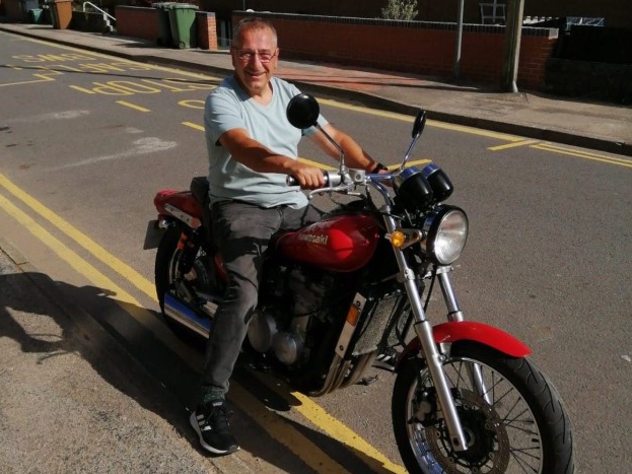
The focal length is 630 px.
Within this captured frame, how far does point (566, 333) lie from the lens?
12.0ft

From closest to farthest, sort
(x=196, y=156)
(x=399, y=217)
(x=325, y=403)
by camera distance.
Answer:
1. (x=399, y=217)
2. (x=325, y=403)
3. (x=196, y=156)

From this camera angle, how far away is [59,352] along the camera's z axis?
3405 millimetres

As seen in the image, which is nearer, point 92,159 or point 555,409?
point 555,409

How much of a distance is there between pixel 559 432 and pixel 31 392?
7.84ft

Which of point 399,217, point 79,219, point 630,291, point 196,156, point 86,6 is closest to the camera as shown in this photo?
point 630,291

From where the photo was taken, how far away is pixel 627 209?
1342 mm

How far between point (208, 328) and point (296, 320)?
641 millimetres

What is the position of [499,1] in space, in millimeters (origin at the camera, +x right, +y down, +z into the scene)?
(4653, -5963, 16016)

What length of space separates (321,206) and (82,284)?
222 centimetres

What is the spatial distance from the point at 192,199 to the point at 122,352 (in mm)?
924

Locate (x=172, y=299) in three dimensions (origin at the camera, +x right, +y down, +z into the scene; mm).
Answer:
(-767, 337, 3386)

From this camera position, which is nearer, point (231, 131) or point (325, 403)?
point (231, 131)

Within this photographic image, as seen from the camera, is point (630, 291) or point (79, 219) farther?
point (79, 219)

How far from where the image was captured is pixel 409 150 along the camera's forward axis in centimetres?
245

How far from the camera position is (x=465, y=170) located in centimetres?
685

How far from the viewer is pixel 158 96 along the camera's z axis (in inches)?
461

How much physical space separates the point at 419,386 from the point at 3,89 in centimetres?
1250

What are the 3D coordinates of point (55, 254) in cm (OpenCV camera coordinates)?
(-199, 13, 482)

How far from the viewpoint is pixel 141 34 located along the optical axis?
2243cm

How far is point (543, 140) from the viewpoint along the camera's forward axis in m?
7.93

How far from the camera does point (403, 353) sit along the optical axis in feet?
8.06

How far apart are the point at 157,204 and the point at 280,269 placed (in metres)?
1.07
